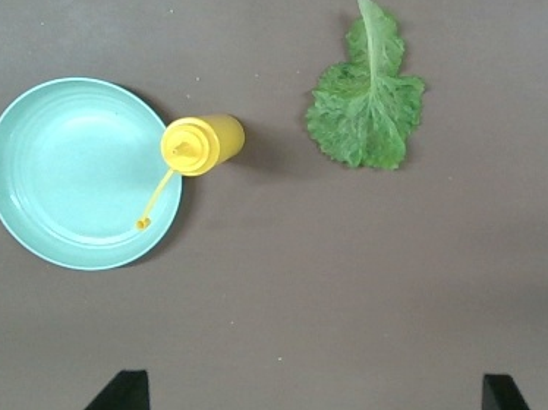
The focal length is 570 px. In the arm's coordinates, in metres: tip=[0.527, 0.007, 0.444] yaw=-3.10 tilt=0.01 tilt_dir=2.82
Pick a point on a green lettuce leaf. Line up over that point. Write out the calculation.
Green lettuce leaf: pixel (362, 116)
Going straight down, the gripper lands at: (339, 187)
Gap right in the image ≈ 0.025 m
Gap up in the image ≈ 0.075 m
Image right, in the arm's axes = (cos(yaw), sin(yaw)) = (cos(-3.10), sin(-3.10)) = (-0.999, -0.042)
Image up, in the arm's axes = (-sin(yaw), cos(yaw)) = (0.042, -0.999)
Move = gap right × image right + gap up × image up = 0.025 × (-0.999, -0.042) + 0.075 × (0.042, -0.999) = (-0.022, -0.076) m
New position = tip + move = (0.527, 0.007) + (-0.022, -0.076) = (0.505, -0.069) m
Length of the move = √((-0.022)² + (-0.076)²) = 0.079 m
Lined up to begin with (within 0.02 m)? 0.079 ≥ 0.02, so no
